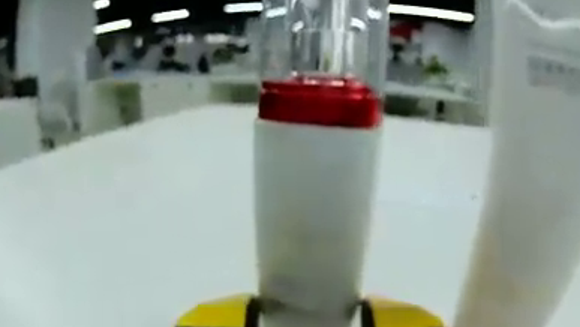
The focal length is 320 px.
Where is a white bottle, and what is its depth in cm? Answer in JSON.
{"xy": [325, 6], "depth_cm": 8.3}
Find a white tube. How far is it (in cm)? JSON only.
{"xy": [559, 3], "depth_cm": 7.0}
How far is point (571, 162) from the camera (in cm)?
7.8
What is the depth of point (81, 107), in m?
2.75
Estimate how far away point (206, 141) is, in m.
0.54
